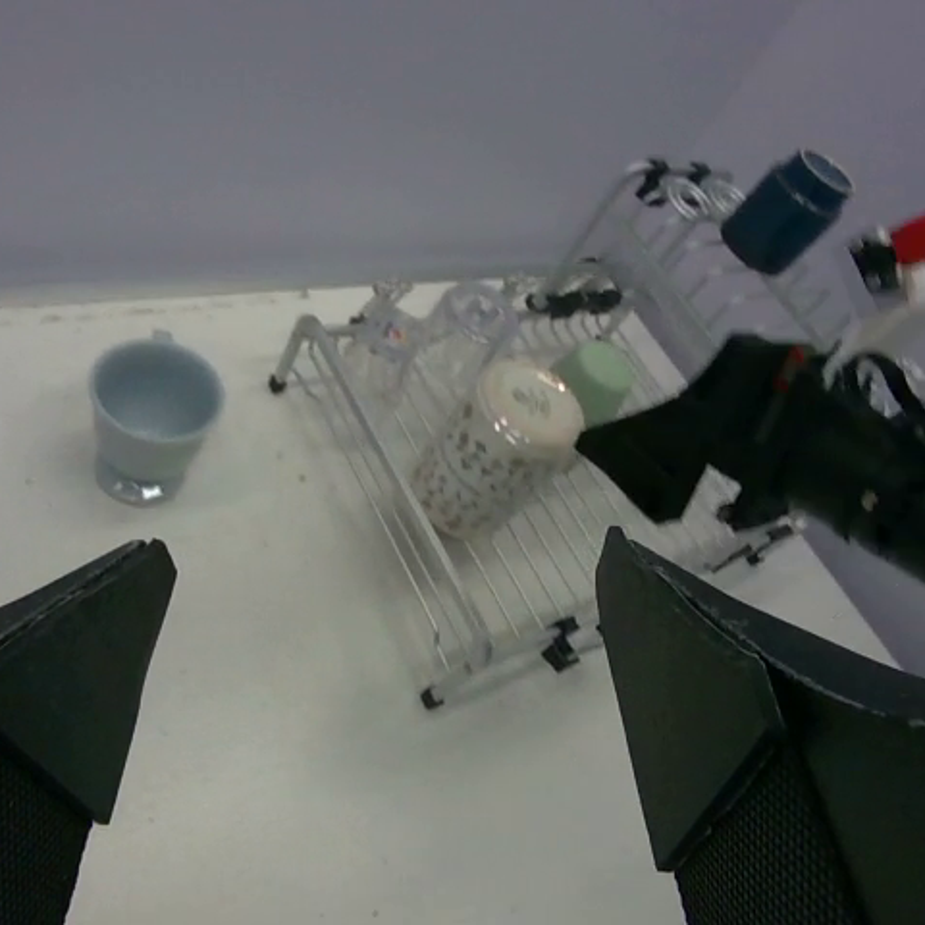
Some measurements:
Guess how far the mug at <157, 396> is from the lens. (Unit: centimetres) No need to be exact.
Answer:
Around 53 centimetres
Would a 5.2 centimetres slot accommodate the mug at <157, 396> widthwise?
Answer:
No
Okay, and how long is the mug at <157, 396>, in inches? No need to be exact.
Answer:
Around 5 inches
